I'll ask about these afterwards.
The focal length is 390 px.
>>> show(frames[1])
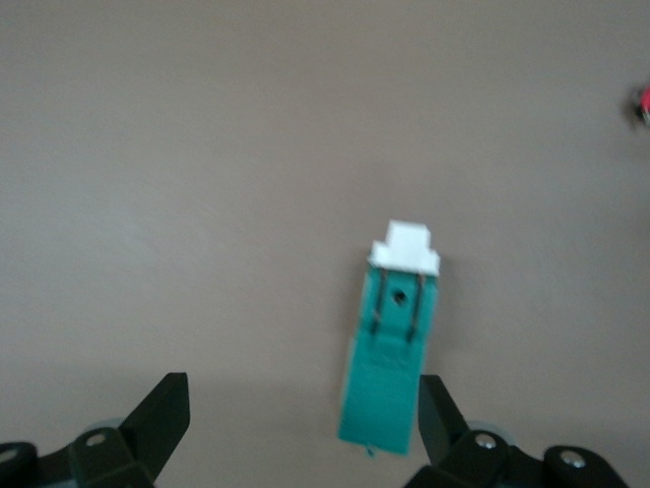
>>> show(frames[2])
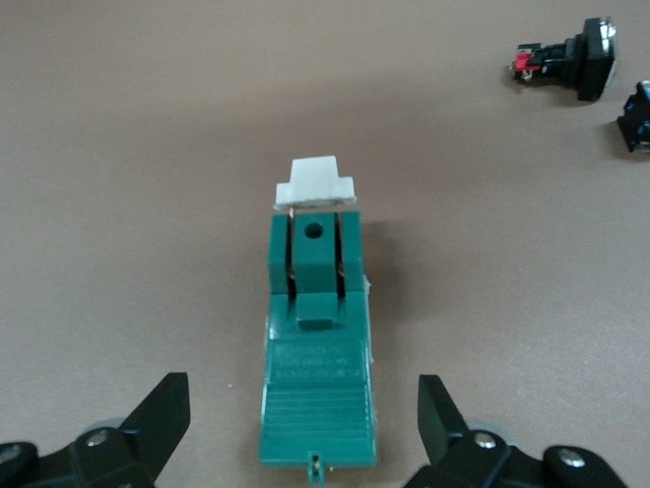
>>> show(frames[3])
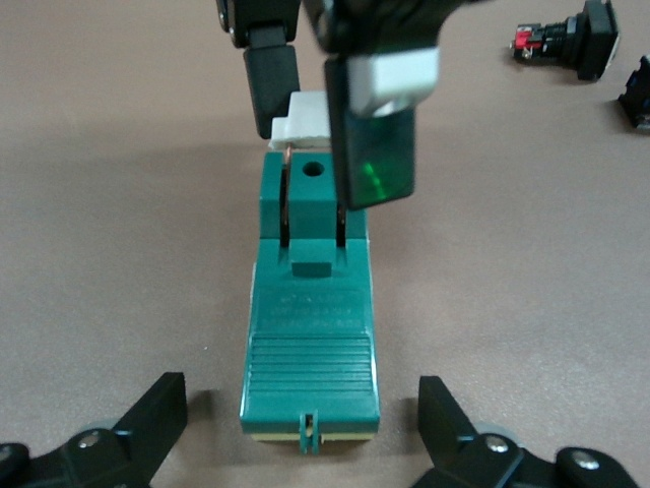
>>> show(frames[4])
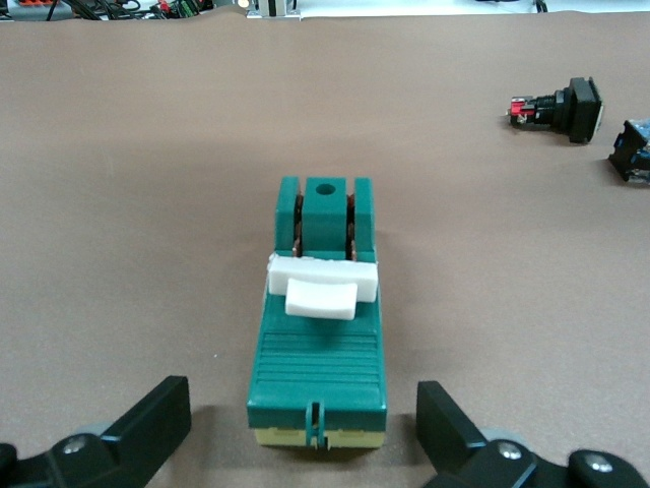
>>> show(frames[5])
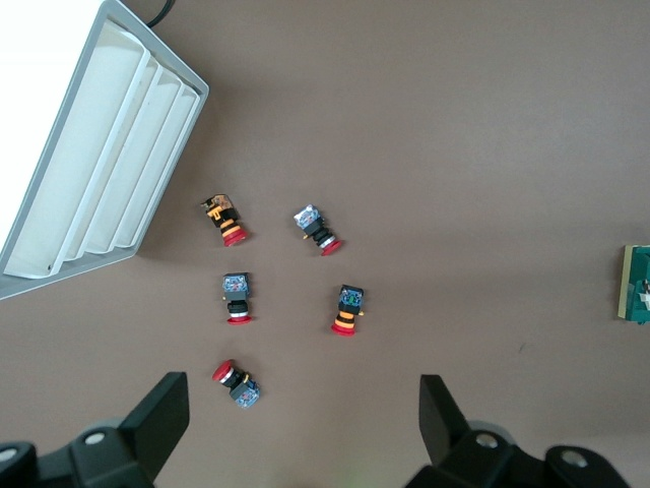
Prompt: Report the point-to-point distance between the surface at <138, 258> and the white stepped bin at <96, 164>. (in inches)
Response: 10.4 inches

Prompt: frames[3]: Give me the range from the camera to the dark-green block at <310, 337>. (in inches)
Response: 5.2 inches

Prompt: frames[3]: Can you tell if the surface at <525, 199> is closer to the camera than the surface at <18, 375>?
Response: No

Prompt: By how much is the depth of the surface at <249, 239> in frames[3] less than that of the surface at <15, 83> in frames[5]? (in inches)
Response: 4.8 inches

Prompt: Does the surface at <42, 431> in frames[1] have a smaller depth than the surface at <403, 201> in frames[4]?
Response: No

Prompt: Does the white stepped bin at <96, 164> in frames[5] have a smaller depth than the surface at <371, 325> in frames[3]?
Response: No

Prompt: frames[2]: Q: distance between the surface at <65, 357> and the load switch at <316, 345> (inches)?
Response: 5.4 inches

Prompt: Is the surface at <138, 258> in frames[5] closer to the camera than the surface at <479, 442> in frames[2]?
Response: No

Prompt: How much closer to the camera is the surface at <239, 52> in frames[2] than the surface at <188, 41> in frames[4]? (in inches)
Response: 6.3 inches

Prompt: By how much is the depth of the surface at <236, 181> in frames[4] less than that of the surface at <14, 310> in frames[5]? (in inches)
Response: 14.6 inches

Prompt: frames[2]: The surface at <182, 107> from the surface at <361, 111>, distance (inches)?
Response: 5.6 inches

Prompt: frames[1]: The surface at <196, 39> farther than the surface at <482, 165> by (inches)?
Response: 1.8 inches

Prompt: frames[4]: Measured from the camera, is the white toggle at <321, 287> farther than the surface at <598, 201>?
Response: No

